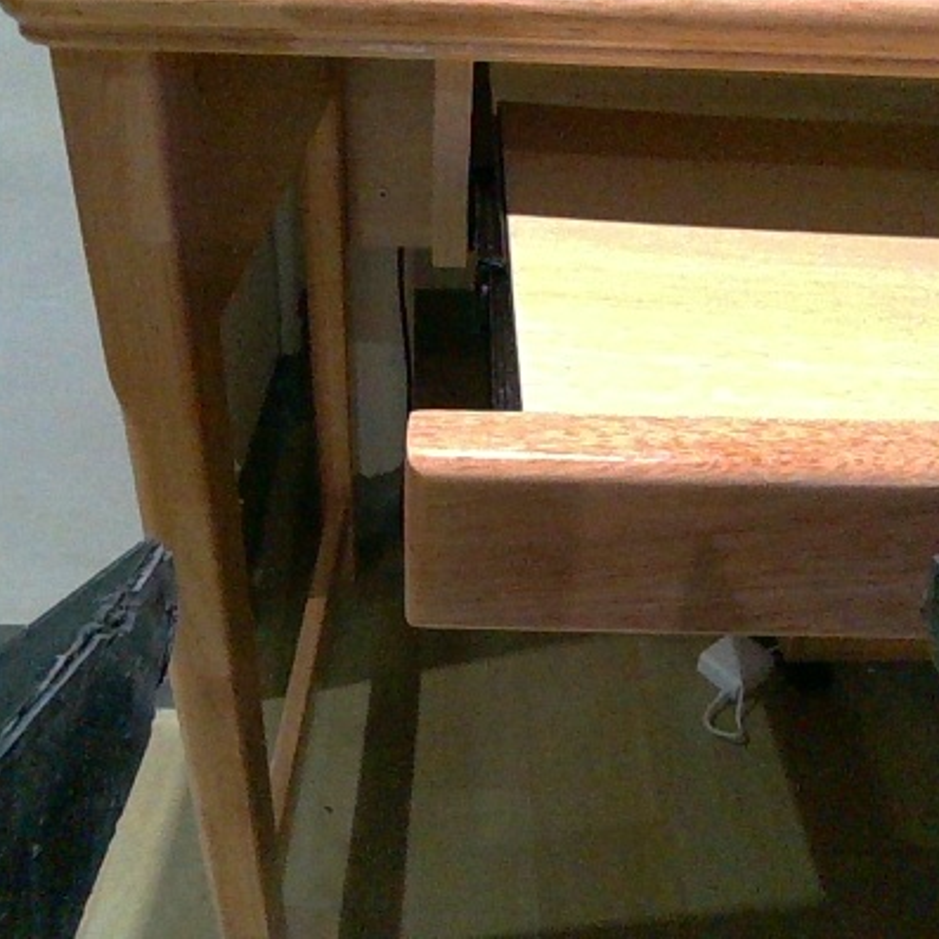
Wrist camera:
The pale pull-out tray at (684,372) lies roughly 6.2 inches from the fingertips.
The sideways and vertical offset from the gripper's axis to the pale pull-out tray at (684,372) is 1.9 inches to the right and 2.1 inches down.
